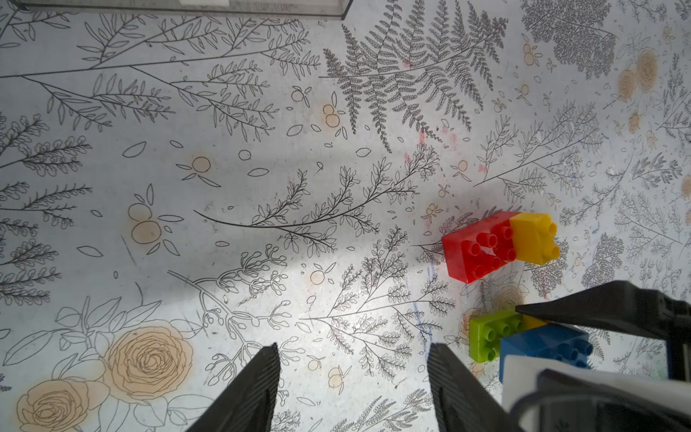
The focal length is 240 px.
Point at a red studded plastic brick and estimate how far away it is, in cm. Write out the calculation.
Pixel: (478, 248)
Opposite edges: (446, 264), (512, 234)
Apparent span = √((512 - 446)² + (264 - 234)²) = 72 px
Real span ≈ 5.1 cm
Distance from the camera = focal length × real span / apparent span = 240 × 5.1 / 72 = 17.0 cm
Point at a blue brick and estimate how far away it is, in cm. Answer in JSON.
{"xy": [560, 342], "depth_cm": 16.6}
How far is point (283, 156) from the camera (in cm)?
14.5
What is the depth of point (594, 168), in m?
0.243
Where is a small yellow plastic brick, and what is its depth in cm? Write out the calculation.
Pixel: (533, 227)
Opposite edges: (531, 213), (539, 264)
Apparent span = √((539 - 531)² + (264 - 213)²) = 52 px
Real span ≈ 3.4 cm
Distance from the camera = focal length × real span / apparent span = 240 × 3.4 / 52 = 15.7 cm
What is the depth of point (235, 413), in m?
0.063
